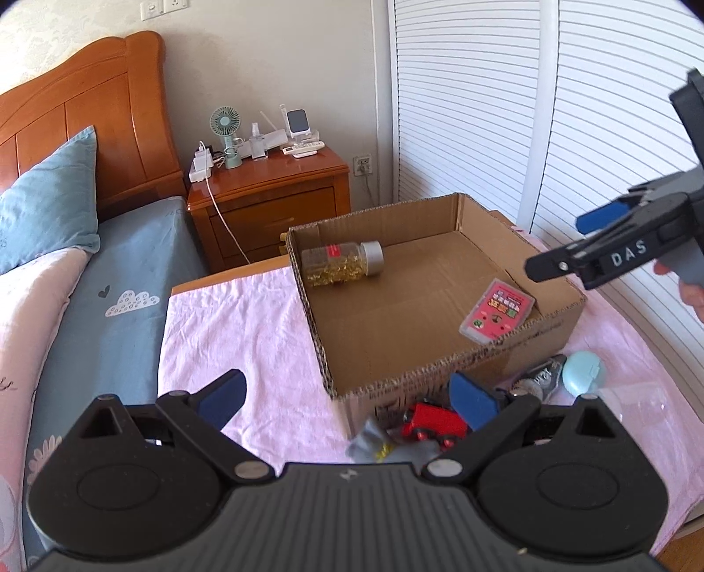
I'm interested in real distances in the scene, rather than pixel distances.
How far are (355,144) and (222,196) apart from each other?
0.689 m

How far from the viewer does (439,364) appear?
0.734ft

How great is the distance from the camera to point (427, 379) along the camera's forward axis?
0.229m

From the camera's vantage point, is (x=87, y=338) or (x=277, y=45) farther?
(x=277, y=45)

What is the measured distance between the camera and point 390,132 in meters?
1.265

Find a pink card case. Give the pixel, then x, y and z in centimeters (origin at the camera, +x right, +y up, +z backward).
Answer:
[497, 311], at (15.8, -1.7, -32.1)

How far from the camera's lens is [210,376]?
32.4 centimetres

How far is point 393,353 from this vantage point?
314 mm

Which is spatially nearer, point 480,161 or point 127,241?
point 127,241

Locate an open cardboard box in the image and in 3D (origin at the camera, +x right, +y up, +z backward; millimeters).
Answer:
[506,352], at (131, -47, -247)

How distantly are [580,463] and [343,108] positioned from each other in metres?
1.360

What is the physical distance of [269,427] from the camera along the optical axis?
0.912 feet

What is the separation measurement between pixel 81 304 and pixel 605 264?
845 mm

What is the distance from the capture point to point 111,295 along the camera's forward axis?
0.577 m

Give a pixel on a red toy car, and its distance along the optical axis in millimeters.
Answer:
(433, 425), 221 millimeters

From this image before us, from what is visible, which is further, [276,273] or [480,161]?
[480,161]

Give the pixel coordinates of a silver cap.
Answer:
[374, 258]

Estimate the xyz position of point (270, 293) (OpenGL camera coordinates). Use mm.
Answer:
(-99, 2, -413)

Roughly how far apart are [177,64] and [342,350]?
114.5 cm

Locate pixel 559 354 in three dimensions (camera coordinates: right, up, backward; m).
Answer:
(0.226, -0.063, -0.292)

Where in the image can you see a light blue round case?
(583,372)

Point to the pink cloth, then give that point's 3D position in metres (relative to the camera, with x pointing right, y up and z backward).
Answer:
(246,335), at (-0.116, -0.045, -0.363)

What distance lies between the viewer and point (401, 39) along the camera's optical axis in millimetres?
922
